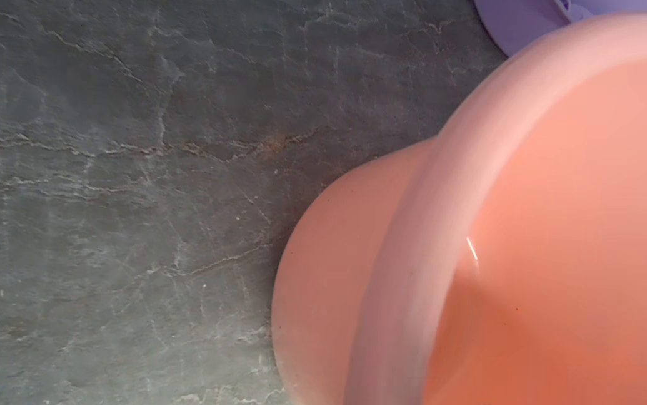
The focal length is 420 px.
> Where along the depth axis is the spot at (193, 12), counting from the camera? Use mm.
Roughly 243 mm.
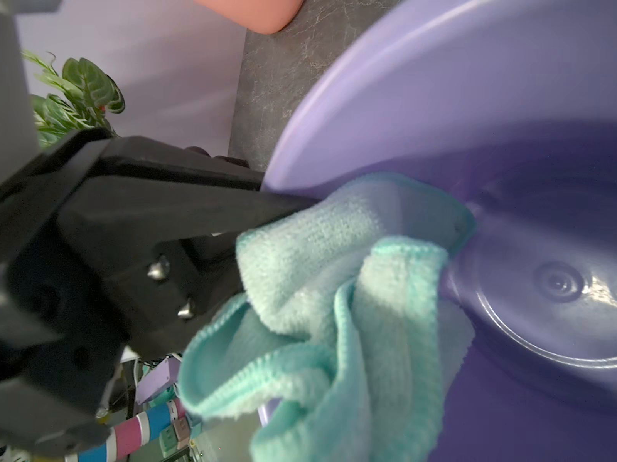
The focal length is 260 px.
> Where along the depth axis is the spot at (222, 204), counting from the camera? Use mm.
Roughly 77 mm.
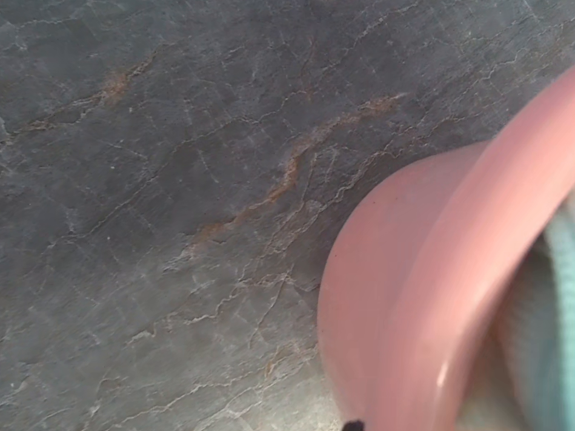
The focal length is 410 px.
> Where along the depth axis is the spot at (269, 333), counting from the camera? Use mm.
Roughly 268 mm.
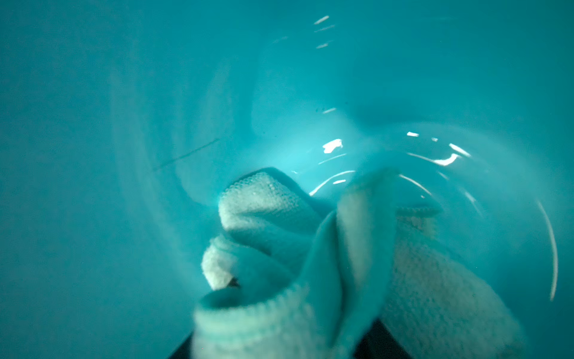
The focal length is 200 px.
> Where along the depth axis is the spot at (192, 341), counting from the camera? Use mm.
Roughly 67 mm.
